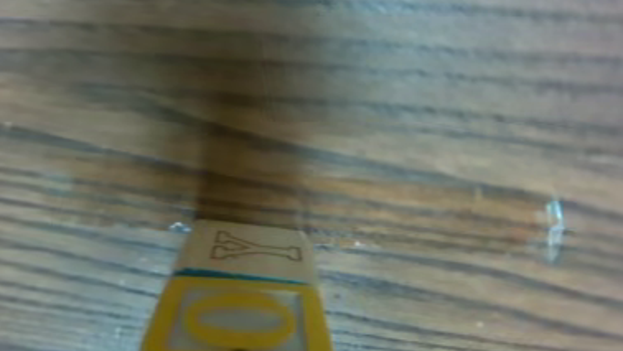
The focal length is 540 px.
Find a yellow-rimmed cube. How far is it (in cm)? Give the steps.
Pixel: (248, 323)
Edge pixels: (153, 318), (327, 329)
Apparent size = √((327 − 153)² + (329 − 318)²) = 174 px
Real size ≈ 2.9 cm
Depth = focal length × real size / apparent size = 540 × 2.9 / 174 = 9.0 cm
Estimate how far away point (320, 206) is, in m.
0.14
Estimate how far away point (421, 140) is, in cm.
12.9
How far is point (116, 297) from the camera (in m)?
0.14
